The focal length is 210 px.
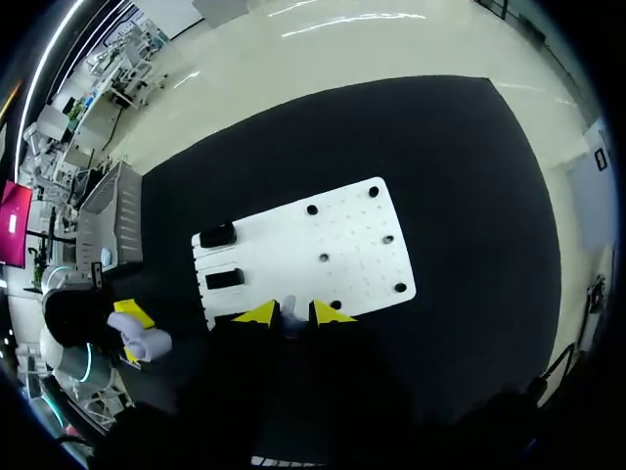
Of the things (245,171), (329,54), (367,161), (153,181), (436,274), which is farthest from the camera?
(329,54)

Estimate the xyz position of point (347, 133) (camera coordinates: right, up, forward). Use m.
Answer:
(0.067, 0.138, 0.274)

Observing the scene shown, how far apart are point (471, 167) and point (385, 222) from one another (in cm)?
17.2

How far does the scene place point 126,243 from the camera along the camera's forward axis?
30.5 cm

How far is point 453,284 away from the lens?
0.680ft

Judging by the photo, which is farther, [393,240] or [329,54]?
[329,54]

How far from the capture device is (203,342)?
0.897ft

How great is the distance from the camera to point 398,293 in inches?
8.75

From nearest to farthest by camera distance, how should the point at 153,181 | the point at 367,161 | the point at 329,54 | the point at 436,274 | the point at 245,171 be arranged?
1. the point at 436,274
2. the point at 367,161
3. the point at 245,171
4. the point at 153,181
5. the point at 329,54

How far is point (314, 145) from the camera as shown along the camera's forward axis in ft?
0.93

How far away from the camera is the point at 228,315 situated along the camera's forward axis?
0.27m

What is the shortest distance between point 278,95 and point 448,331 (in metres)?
1.61

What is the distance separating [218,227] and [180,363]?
0.922 ft

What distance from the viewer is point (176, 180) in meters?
0.34

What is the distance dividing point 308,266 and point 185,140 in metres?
1.78

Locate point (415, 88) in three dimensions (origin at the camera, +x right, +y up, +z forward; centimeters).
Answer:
(19.8, 24.4, 25.8)

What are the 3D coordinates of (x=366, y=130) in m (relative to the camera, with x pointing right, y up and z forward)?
(0.095, 0.143, 0.268)

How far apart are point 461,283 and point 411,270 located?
0.264 feet

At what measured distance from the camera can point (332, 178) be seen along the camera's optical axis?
0.881 feet

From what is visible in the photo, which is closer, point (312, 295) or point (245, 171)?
point (312, 295)

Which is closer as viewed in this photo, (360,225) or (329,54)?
(360,225)

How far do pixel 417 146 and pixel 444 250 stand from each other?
0.488ft

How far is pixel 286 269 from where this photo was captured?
0.26m
